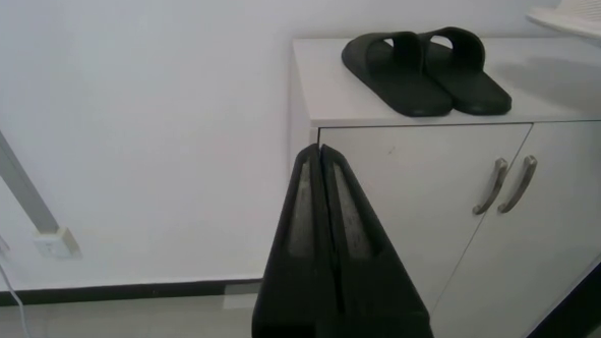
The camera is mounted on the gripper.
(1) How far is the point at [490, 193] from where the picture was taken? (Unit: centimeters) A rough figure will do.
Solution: 40 centimeters.
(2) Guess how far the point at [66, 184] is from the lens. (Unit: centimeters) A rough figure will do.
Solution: 64 centimeters.
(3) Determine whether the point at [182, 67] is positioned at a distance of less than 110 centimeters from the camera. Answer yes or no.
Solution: Yes.
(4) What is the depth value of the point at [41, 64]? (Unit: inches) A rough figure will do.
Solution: 20 inches.
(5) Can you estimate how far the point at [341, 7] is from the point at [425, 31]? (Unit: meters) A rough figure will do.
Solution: 0.15 meters.
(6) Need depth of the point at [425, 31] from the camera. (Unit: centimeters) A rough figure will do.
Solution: 55 centimeters.
